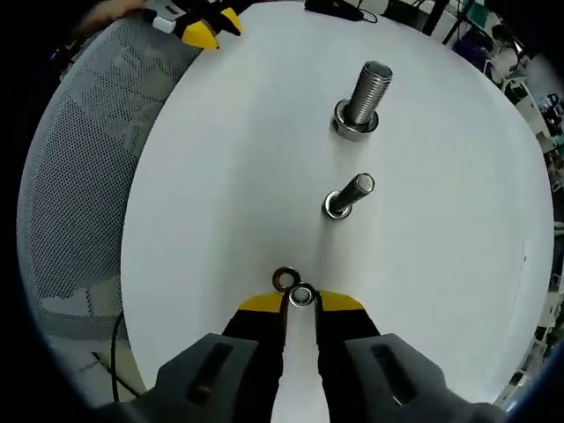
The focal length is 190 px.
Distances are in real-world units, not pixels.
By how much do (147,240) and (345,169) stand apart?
18.3cm

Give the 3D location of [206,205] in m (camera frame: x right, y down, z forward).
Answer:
(-0.067, -0.004, 0.134)

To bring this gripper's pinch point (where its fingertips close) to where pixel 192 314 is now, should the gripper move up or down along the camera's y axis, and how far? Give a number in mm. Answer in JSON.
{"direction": "down", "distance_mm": 30}

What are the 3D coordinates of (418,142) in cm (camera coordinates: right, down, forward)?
(12.2, -6.7, 14.2)

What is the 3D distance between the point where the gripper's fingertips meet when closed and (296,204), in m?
0.061

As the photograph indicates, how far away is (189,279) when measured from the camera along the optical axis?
0.125 meters

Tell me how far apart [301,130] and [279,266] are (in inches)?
4.24

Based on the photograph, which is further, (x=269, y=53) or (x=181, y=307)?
(x=269, y=53)

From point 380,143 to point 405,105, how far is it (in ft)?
0.240

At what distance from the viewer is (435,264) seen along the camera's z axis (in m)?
0.124

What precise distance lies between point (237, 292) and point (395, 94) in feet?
0.802

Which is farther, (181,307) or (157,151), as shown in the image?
(157,151)

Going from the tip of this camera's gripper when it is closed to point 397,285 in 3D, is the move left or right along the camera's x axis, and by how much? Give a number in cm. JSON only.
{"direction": "right", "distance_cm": 7.3}

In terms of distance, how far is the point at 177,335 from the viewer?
11.6cm

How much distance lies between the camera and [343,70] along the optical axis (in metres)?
0.157

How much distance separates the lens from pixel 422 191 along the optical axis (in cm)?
13.4

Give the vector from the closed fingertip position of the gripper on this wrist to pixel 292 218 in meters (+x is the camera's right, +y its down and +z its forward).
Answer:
(-0.012, -0.050, 0.004)

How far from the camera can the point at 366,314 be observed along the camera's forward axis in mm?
77

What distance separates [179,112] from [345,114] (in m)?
0.166

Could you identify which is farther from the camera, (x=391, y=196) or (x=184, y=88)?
(x=184, y=88)

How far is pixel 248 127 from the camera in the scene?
0.145 meters

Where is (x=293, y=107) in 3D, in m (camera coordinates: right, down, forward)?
(0.001, -0.091, 0.147)

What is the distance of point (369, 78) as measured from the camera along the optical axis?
3.22 inches

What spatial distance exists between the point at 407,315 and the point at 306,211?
0.126m

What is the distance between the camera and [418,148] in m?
0.141
